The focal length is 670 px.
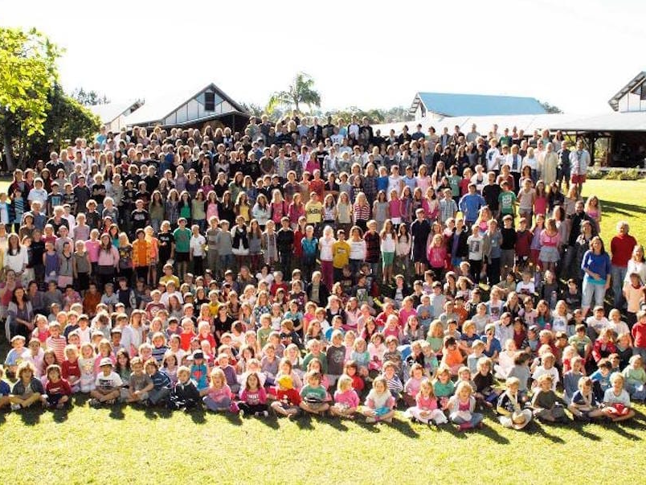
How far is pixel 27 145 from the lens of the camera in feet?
150

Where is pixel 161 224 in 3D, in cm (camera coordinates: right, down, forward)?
(-381, -44, 1581)

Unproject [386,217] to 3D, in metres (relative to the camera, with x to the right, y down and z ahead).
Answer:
(1.50, -0.59, 15.82)

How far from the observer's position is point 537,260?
46.8ft

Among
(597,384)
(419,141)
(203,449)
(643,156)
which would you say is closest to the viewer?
(203,449)

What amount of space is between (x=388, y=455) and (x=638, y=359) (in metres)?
4.79

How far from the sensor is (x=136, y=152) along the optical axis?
1755 cm

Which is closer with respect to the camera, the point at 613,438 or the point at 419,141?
the point at 613,438

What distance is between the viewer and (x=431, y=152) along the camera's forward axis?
19.3 m

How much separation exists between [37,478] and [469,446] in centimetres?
557

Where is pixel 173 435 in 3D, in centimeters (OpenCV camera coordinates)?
(-209, 269, 937)

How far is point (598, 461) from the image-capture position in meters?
8.71

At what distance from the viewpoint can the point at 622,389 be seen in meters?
10.3

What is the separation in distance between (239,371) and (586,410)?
552 centimetres

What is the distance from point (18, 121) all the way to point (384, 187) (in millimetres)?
34725

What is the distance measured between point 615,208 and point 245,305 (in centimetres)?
1323

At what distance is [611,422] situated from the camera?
1004 centimetres

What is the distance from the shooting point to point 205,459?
8639 mm

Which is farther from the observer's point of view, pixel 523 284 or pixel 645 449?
pixel 523 284

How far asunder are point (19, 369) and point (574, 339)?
29.7 ft

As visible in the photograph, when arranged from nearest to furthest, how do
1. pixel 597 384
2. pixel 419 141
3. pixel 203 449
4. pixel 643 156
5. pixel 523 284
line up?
pixel 203 449
pixel 597 384
pixel 523 284
pixel 419 141
pixel 643 156

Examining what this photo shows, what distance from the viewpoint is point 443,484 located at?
26.6ft

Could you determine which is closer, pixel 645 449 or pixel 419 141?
pixel 645 449
